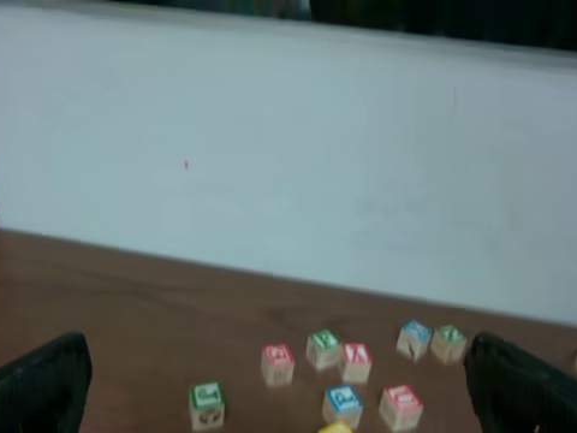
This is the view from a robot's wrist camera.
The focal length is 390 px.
Prompt: Identify the one closer to the camera: the point at 277,408 or the plain white wall near 309,179.
Response: point at 277,408

Prompt: depth of the dark strip near 489,24
I need it in centimeters. Number only.
Response: 50.3

Prompt: Is the point at 535,189 more than 100 cm from where the picture was taken?
Response: No.

